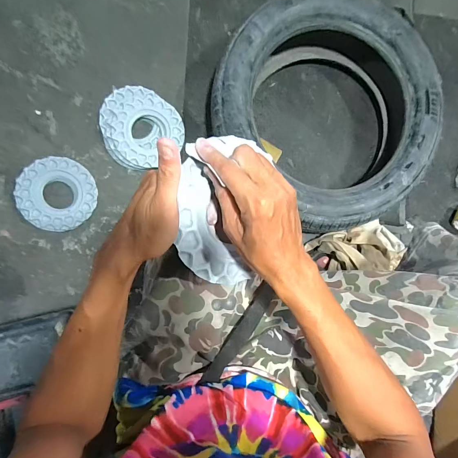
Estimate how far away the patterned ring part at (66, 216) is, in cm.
70.9
